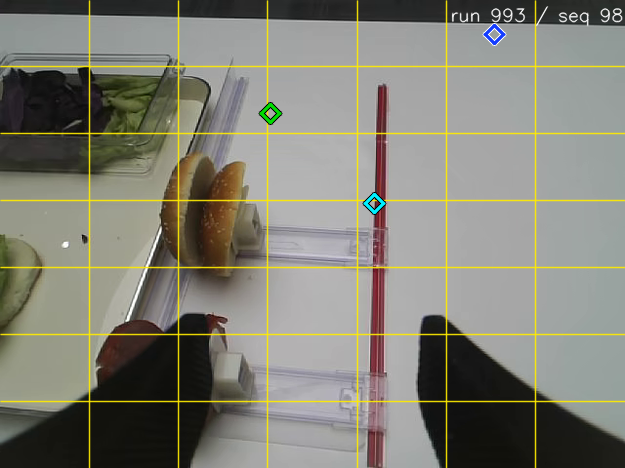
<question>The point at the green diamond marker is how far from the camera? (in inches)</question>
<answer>20.8in.</answer>
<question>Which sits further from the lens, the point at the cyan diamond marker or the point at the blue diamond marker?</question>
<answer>I think the point at the blue diamond marker.</answer>
